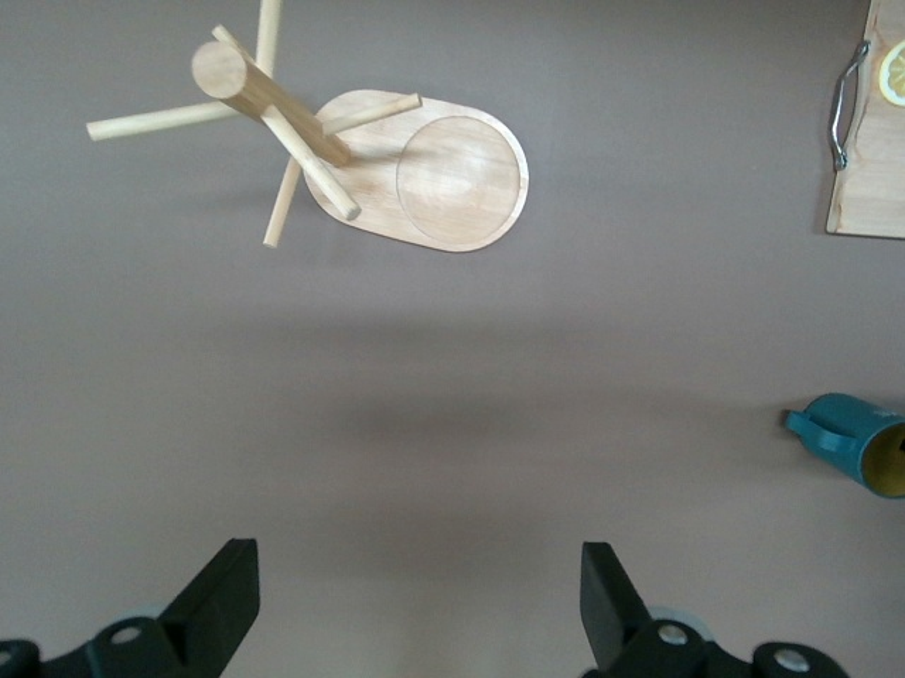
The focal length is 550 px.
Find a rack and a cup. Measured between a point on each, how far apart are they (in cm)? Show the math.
Rack: at (440, 177), depth ≈ 52.6 cm
Cup: at (854, 431), depth ≈ 52.6 cm
Gap across the image ≈ 47.0 cm
Depth gap = 52.6 − 52.6 = 0.0 cm
Total distance = √(gap across the image² + depth gap²) = √(47.0² + 0.0²) = 47.0 cm
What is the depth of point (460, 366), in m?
0.574
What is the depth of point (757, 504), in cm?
61.6
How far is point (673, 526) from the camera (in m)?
0.618
